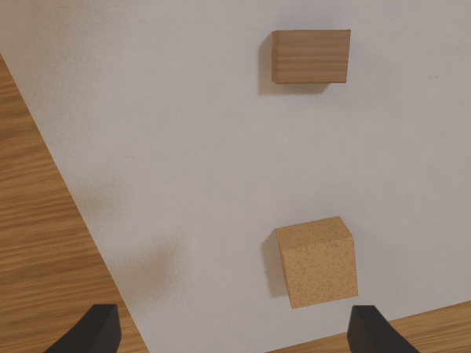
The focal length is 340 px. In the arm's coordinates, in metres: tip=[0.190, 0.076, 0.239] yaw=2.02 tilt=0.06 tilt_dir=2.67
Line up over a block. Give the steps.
Block: at (310, 56)
Going straight down, the gripper lands at: (227, 134)
Offset right in the image ≈ 0.057 m
Offset up in the image ≈ 0.066 m
Image right, in the arm's axes = (cos(yaw), sin(yaw)) = (cos(2.02), sin(2.02)) = (-0.434, 0.901)
Image up, in the arm's axes = (-sin(yaw), cos(yaw)) = (-0.901, -0.434)
Move = offset right × image right + offset up × image up = 0.057 × (-0.434, 0.901) + 0.066 × (-0.901, -0.434) = (-0.084, 0.023) m
New position = tip + move = (0.190, 0.076) + (-0.084, 0.023) = (0.106, 0.099) m
Length of the move = √((-0.084)² + 0.023²) = 0.087 m
Lined up before the move (within 0.02 m)? 0.087 ≥ 0.02, so no
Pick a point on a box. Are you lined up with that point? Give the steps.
Box: at (318, 261)
Going straight down, the gripper lands at: (227, 134)
Offset right in the image ≈ 0.077 m
Offset up in the image ≈ -0.100 m
Image right, in the arm's axes = (cos(yaw), sin(yaw)) = (cos(2.02), sin(2.02)) = (-0.434, 0.901)
Image up, in the arm's axes = (-sin(yaw), cos(yaw)) = (-0.901, -0.434)
Move = offset right × image right + offset up × image up = 0.077 × (-0.434, 0.901) + (-0.100) × (-0.901, -0.434) = (0.057, 0.113) m
New position = tip + move = (0.190, 0.076) + (0.057, 0.113) = (0.247, 0.189) m
Length of the move = √(0.057² + 0.113²) = 0.127 m
Lined up (within 0.02 m)? 0.127 ≥ 0.02, so no
